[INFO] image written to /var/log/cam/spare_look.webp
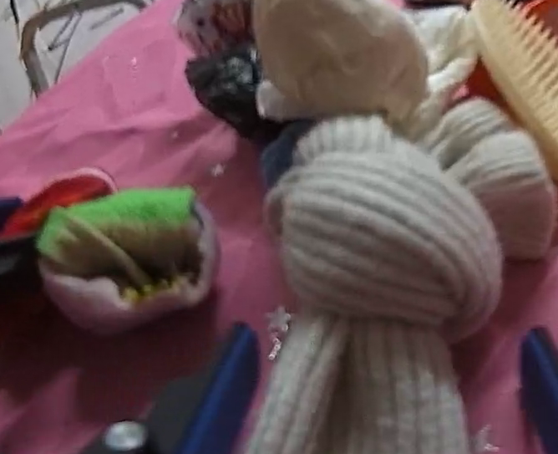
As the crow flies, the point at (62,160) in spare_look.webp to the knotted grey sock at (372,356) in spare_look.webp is 22.1 cm.
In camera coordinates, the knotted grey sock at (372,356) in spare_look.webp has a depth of 9.7 cm.
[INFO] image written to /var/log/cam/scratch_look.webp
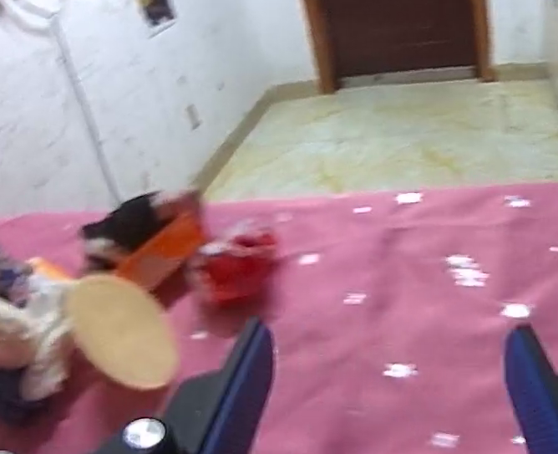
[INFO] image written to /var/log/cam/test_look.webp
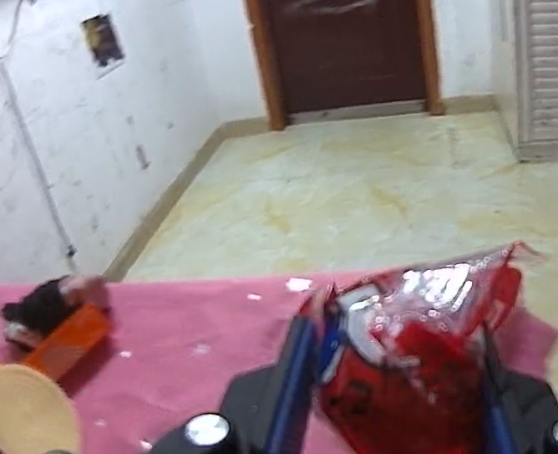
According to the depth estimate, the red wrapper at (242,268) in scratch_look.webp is 27.7 cm from the camera.
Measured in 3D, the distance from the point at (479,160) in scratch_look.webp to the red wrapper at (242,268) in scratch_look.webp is 167.3 cm.
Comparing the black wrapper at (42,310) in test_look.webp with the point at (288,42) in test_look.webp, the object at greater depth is the point at (288,42) in test_look.webp.
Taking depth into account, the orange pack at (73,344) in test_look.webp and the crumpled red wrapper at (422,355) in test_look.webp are 28.2 cm apart.
